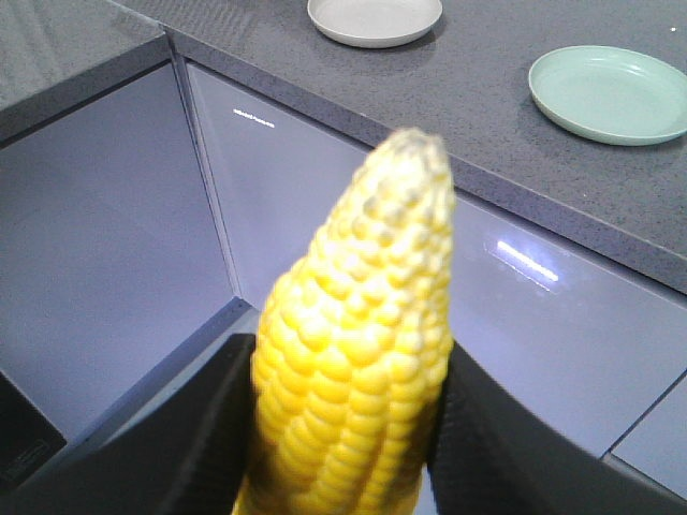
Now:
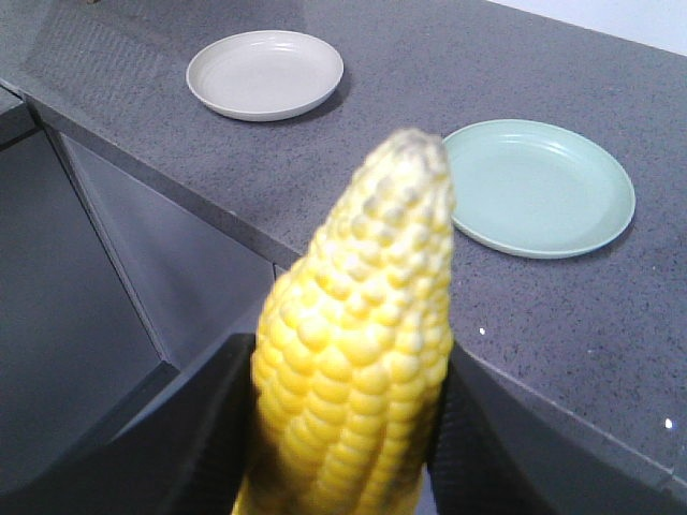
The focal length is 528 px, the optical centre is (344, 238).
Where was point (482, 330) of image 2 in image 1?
[585, 197]
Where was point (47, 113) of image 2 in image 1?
[185, 43]
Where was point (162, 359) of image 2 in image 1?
[235, 295]
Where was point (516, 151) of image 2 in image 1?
[600, 72]
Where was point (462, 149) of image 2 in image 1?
[554, 69]
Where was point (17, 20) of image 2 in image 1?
out of view
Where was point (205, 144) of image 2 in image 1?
[329, 65]
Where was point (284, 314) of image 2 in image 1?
moved
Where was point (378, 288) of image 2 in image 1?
moved
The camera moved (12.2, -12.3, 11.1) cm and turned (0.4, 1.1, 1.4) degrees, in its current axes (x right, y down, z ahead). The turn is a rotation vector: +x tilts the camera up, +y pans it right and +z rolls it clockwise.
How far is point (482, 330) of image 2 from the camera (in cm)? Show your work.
Same point in image 1: (585, 197)
Lens distortion: small
Without the rotation = (585, 197) rotated by (-0.4, -1.1, -1.4) degrees = (572, 195)
Shift in y = 195 - 330 = -135 px
Pixels from centre = 195 - 238 = -43 px
Depth = (focal length * move down - pixels from centre * move ahead) / shift = (528 * (-12.3) - (-43) * 11.1) / (-135) = (-6494.4 - (-477.3)) / (-135) = -6017.1 / (-135) = 44.6 cm
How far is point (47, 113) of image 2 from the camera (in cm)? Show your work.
Same point in image 1: (185, 43)
Lens distortion: small
Without the rotation = (185, 43) rotated by (-0.4, -1.1, -1.4) degrees = (170, 50)
Shift in x = 170 - 47 = 123 px
Pixels from centre = 170 - 344 = -174 px
Depth = (focal length * move right - pixels from centre * move ahead) / shift = (528 * 12.2 - (-174) * 11.1) / 123 = (6441.6 - (-1931.4)) / 123 = 8373 / 123 = 68.1 cm
